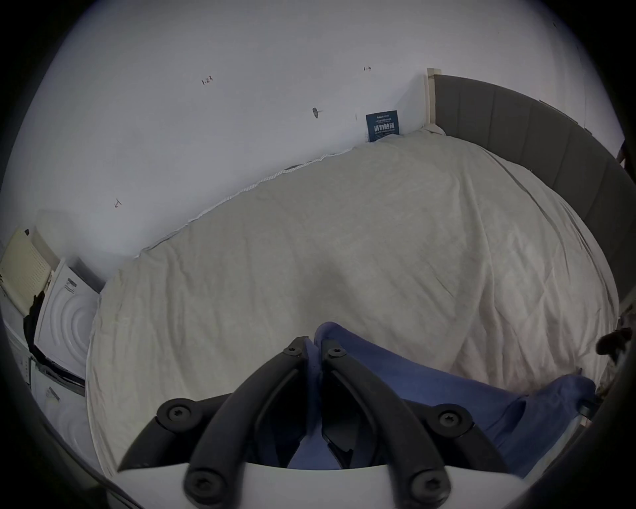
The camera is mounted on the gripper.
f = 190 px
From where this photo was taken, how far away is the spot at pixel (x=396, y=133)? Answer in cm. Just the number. 74.6
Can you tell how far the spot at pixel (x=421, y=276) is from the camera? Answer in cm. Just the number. 27.9
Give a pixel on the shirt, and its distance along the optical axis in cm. (x=316, y=376), 8.5 centimetres
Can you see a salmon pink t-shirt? no
